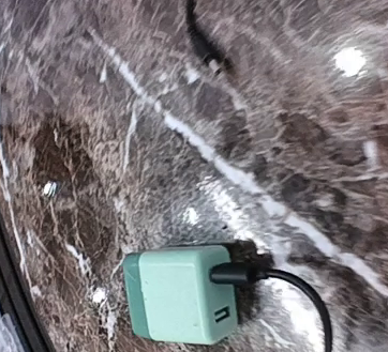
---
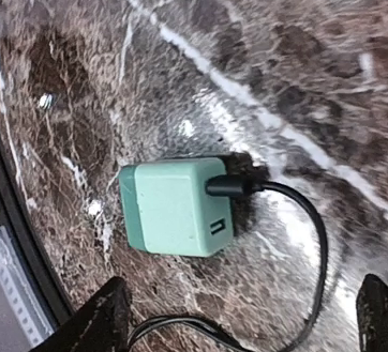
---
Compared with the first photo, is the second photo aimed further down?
yes

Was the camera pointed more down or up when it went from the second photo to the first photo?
up

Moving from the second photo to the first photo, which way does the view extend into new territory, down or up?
up

